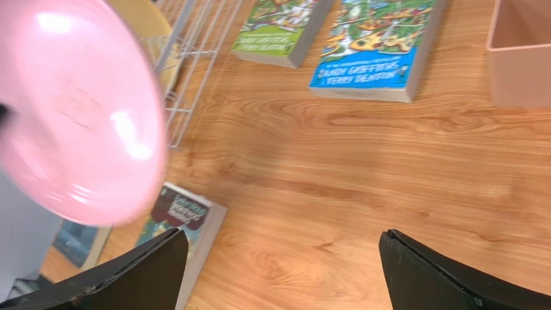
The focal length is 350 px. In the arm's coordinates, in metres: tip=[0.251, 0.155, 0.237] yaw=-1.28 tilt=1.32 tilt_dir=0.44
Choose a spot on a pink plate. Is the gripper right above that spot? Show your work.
Pink plate: at (55, 61)
Going straight down, the gripper lands at: (404, 290)
Gap right in the image ≈ -0.192 m
Gap up in the image ≈ 0.163 m
Image right, in the arm's axes = (cos(yaw), sin(yaw)) = (cos(-1.28), sin(-1.28)) = (0.287, -0.958)
Image up, in the arm's axes = (-sin(yaw), cos(yaw)) = (0.958, 0.287)
Move = gap right · image right + gap up · image up = -0.192 · (0.287, -0.958) + 0.163 · (0.958, 0.287) = (0.101, 0.231) m
Goal = tip + move = (0.251, 0.155) + (0.101, 0.231) = (0.352, 0.386) m
Length of the move = √(0.101² + 0.231²) = 0.252 m
Lined up (within 0.02 m)? 0.252 ≥ 0.02, so no
